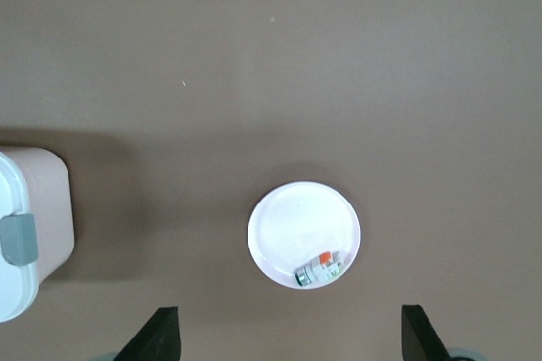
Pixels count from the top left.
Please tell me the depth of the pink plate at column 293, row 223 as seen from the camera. That's 63cm.
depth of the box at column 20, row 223 The depth is 46cm.
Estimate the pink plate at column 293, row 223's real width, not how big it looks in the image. It's about 18cm across.
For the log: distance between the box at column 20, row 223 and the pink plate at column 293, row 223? That's roughly 37cm.
